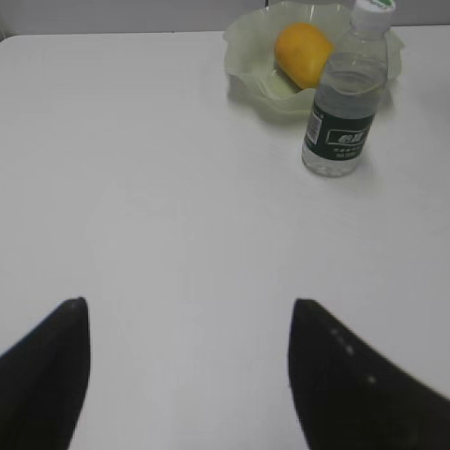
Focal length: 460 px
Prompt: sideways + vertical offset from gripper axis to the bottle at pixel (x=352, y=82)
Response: right by 14.5 cm, up by 3.5 cm

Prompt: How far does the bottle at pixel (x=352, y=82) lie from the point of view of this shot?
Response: 39.6 cm

